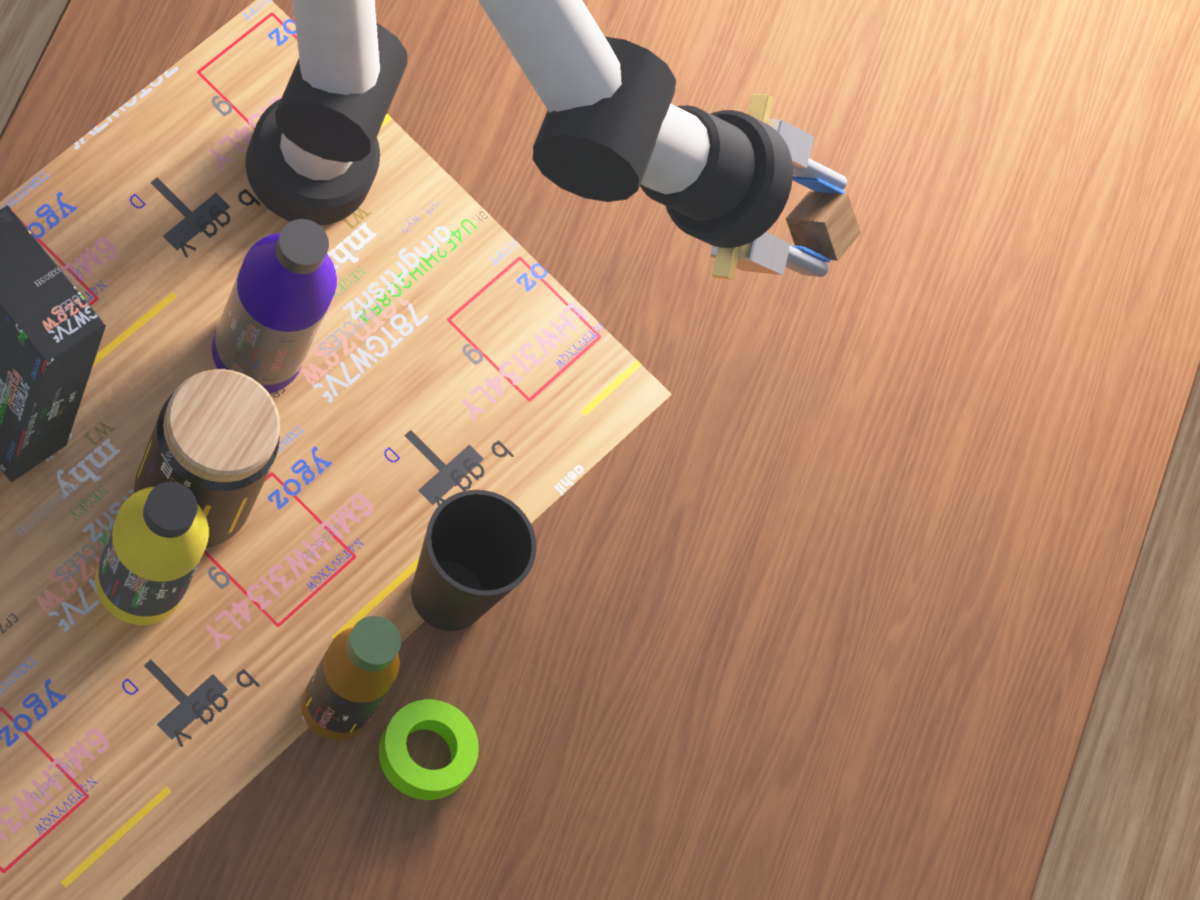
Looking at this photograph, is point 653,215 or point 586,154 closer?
point 586,154

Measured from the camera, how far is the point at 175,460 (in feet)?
7.325

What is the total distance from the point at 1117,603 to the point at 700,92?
440mm

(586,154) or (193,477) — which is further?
(193,477)

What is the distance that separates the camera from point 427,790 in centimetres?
228.7

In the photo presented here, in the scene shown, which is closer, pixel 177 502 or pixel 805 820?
pixel 177 502

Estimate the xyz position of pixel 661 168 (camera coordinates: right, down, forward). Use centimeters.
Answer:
(3.5, -15.9, 213.7)

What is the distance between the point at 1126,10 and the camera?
2.658 meters

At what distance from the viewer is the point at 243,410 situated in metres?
2.238

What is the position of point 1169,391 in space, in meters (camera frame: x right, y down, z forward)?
(0.382, -0.039, 2.548)

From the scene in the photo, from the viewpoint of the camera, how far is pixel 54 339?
7.078 ft

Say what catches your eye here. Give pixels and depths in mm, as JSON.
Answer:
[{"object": "cup", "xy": [471, 558], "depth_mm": 2354}]

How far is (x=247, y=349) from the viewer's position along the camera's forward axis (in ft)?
7.631

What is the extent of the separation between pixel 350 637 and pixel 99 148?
408 millimetres

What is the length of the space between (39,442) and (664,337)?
42.7cm

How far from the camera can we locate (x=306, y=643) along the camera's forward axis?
91.44 inches

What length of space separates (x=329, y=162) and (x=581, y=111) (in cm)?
34.0

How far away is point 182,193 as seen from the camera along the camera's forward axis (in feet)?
7.933
